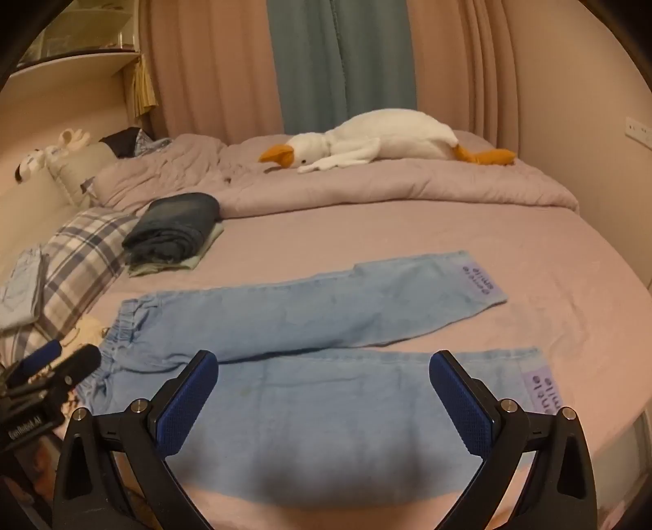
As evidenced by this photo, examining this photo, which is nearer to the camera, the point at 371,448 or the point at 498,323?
the point at 371,448

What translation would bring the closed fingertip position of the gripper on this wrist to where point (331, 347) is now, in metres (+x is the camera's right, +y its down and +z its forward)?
(0.007, 0.049, 0.178)

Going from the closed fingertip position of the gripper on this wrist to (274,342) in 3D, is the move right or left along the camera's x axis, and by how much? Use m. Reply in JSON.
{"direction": "left", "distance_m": 0.064}

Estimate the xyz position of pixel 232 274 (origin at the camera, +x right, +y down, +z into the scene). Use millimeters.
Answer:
(-184, -10, 475)

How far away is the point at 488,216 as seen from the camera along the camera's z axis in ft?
1.760

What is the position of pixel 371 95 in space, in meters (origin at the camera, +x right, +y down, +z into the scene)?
(0.259, -1.024, 1.108)

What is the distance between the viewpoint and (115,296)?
46.1 cm

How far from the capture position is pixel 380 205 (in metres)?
0.631

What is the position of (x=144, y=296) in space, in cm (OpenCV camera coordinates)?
(-35.4, 3.3, 40.1)

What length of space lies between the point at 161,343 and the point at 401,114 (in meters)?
0.947

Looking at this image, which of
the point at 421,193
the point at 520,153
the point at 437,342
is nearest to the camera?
the point at 437,342

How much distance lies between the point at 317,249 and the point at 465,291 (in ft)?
0.957

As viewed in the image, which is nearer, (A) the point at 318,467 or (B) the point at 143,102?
(A) the point at 318,467

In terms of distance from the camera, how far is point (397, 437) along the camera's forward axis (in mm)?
210

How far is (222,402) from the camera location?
10.20 inches

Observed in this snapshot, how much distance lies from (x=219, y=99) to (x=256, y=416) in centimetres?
163.8

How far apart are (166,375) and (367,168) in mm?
688

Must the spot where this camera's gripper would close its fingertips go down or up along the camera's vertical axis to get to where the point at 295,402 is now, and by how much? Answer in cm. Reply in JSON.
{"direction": "down", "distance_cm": 10.0}

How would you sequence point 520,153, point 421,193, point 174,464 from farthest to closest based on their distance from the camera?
point 520,153 → point 421,193 → point 174,464

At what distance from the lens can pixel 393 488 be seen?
16.8cm

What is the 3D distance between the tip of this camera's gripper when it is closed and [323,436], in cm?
15.4

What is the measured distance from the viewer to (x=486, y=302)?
12.88 inches

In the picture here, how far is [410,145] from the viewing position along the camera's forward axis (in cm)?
71.1

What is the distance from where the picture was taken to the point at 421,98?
1105mm

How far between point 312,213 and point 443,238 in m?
0.336

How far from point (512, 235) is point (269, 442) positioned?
24.07 inches

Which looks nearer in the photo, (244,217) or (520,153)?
(244,217)
